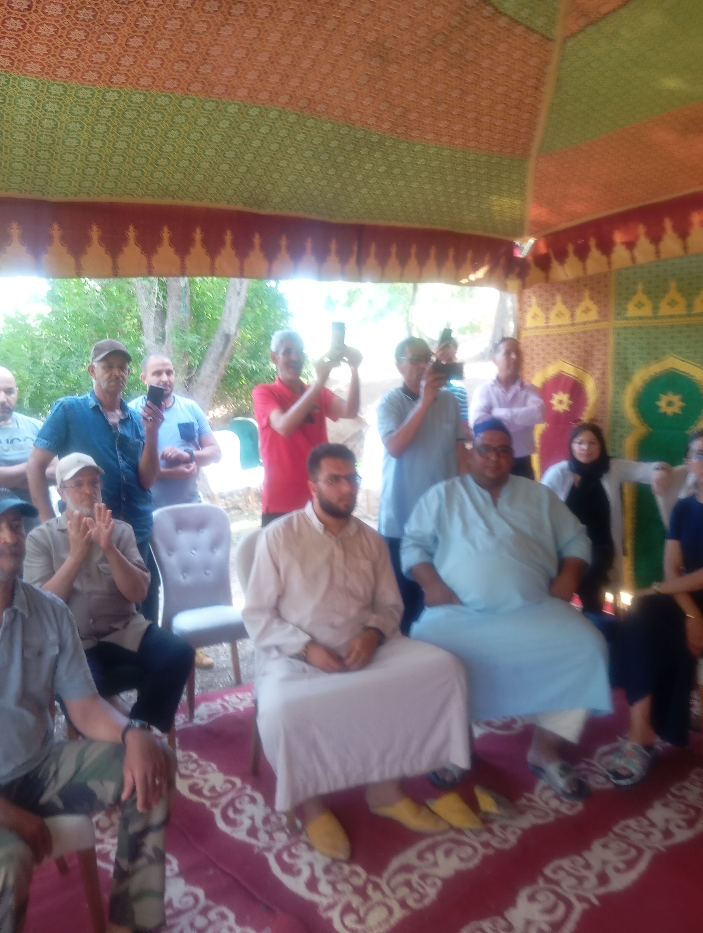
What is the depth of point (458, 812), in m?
2.666
